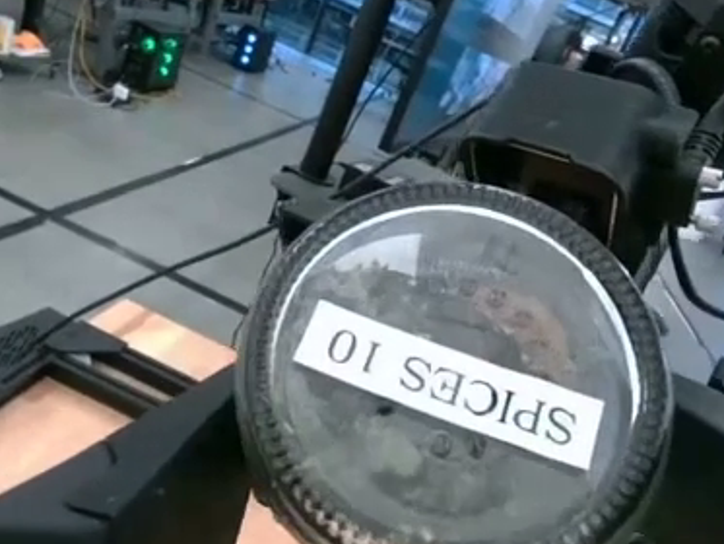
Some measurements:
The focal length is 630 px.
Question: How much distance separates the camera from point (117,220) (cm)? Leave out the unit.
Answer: 277.5

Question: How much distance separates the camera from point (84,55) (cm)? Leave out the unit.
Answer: 419.0

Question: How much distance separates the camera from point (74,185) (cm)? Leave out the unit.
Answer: 291.8

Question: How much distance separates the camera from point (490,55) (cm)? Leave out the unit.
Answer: 106.7

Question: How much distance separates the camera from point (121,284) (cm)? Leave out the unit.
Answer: 236.1

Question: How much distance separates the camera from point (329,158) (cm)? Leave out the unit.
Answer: 103.6

